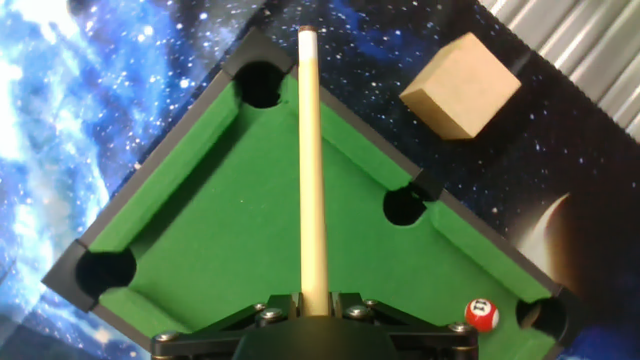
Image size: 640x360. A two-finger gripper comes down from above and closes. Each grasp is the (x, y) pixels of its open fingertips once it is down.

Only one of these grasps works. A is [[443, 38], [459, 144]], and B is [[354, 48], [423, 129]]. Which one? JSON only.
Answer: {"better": "A", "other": "slips"}

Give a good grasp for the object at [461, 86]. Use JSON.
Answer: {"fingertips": [[415, 62], [497, 116]]}

